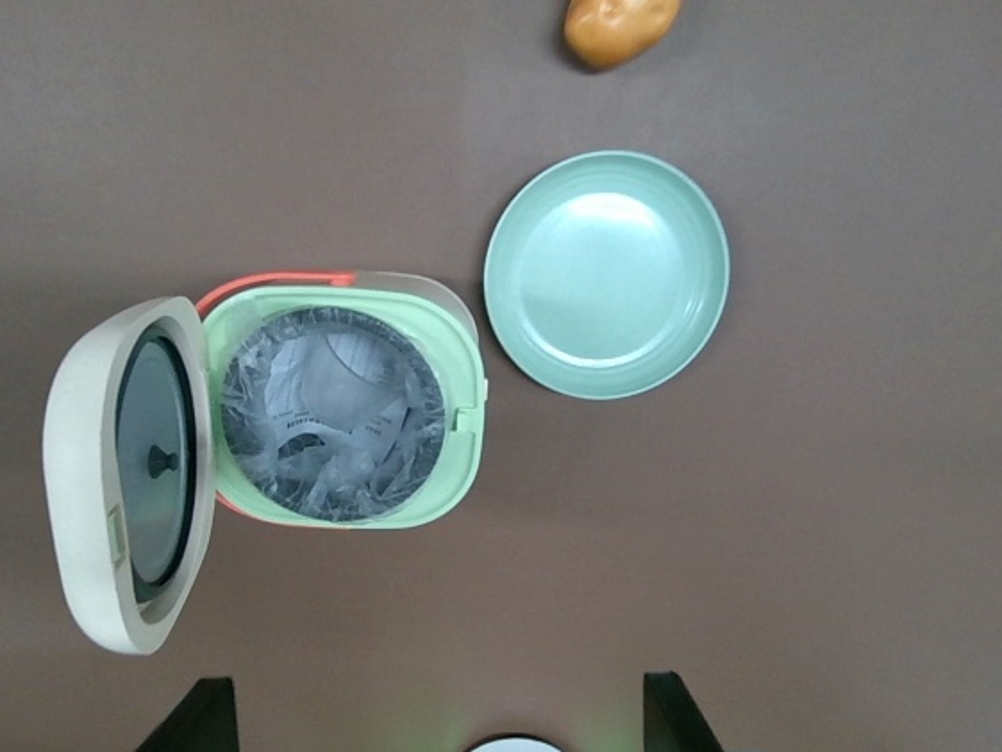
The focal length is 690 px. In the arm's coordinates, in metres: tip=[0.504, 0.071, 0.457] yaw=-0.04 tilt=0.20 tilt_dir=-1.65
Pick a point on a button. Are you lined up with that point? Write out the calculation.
Button: pixel (465, 415)
Going straight down, the gripper lands at: (478, 360)
Offset right in the picture ≈ -0.010 m
Offset up in the picture ≈ -0.034 m
Picture right, in the arm's axes = (cos(yaw), sin(yaw)) = (cos(-0.04), sin(-0.04)) = (0.999, -0.040)
Picture up, in the arm's axes = (-sin(yaw), cos(yaw)) = (0.040, 0.999)
Move = offset right * picture right + offset up * picture up = -0.010 * (0.999, -0.040) + (-0.034) * (0.040, 0.999) = (-0.011, -0.034) m
Goal = tip + move = (0.504, 0.071) + (-0.011, -0.034) = (0.493, 0.037) m
Length of the move = sqrt((-0.011)^2 + (-0.034)^2) = 0.036 m
Lined up (within 0.02 m)? 0.036 >= 0.02, so no
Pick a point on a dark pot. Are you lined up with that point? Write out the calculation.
Dark pot: pixel (333, 415)
Going straight down, the gripper lands at: (478, 360)
Offset right in the picture ≈ -0.095 m
Offset up in the picture ≈ -0.033 m
Picture right, in the arm's axes = (cos(yaw), sin(yaw)) = (cos(-0.04), sin(-0.04)) = (0.999, -0.040)
Picture up, in the arm's axes = (-sin(yaw), cos(yaw)) = (0.040, 0.999)
Move = offset right * picture right + offset up * picture up = -0.095 * (0.999, -0.040) + (-0.033) * (0.040, 0.999) = (-0.096, -0.029) m
Goal = tip + move = (0.504, 0.071) + (-0.096, -0.029) = (0.408, 0.042) m
Length of the move = sqrt((-0.096)^2 + (-0.029)^2) = 0.100 m
Lined up (within 0.02 m)? 0.100 >= 0.02, so no
